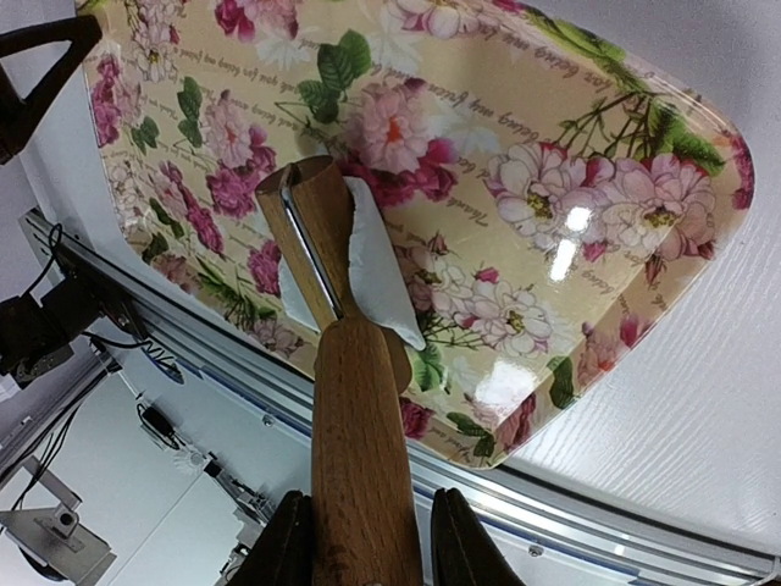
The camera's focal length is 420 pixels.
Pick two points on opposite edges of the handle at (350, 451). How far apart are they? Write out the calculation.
True size ≈ 2.3 cm
Opposite edges: (313, 452), (406, 451)
Size in pixels = sqrt((406 - 313)^2 + (452 - 451)^2) = 93 px
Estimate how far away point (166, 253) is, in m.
0.262
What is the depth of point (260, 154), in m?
0.158
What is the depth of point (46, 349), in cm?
34.3
